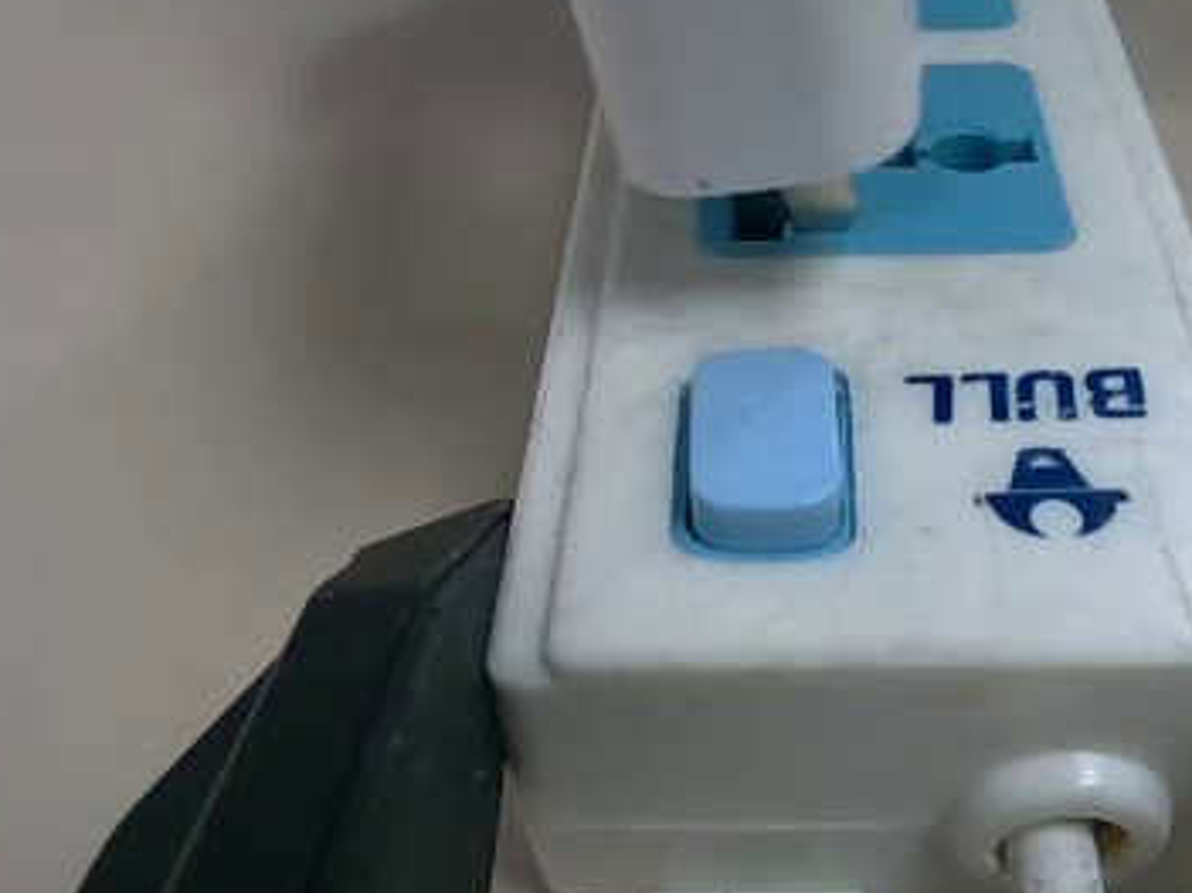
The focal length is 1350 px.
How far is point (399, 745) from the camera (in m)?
0.069
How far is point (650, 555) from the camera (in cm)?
9.1
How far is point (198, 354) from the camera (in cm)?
15.7
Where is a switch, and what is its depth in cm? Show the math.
Location: (769, 456)
Opposite edges: (677, 453), (850, 453)
Size in pixels = 850 - 677 = 173 px
True size ≈ 1.2 cm
Depth = focal length * true size / size in pixels = 1350 * 1.2 / 173 = 9.4 cm
